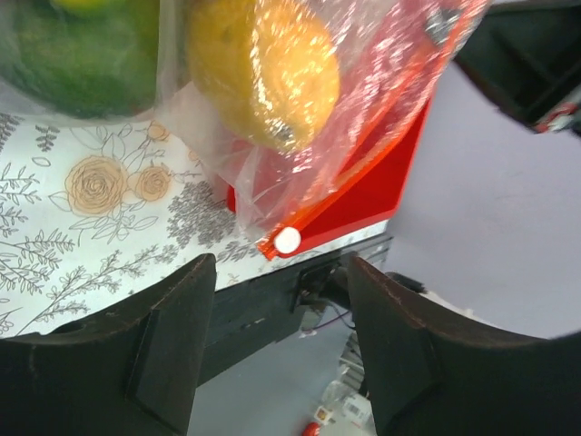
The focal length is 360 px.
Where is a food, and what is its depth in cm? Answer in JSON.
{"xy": [87, 68], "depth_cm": 13.6}
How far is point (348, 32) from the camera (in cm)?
13.4
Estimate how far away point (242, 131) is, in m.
0.14
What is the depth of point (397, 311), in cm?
8.6
